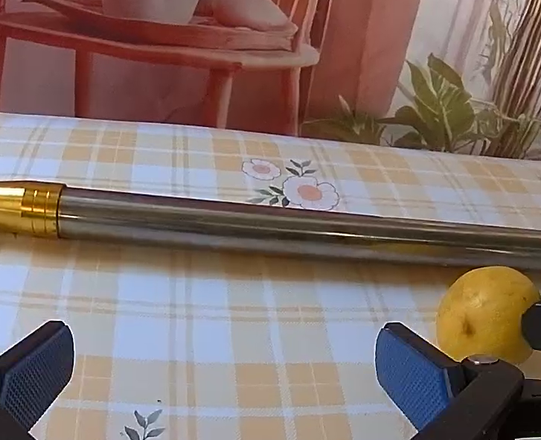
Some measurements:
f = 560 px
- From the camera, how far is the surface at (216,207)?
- 30.1 cm
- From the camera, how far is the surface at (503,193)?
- 42.6 cm
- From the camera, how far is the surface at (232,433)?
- 22.6 cm
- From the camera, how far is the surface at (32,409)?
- 10.7 cm
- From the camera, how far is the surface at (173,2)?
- 63.1 cm
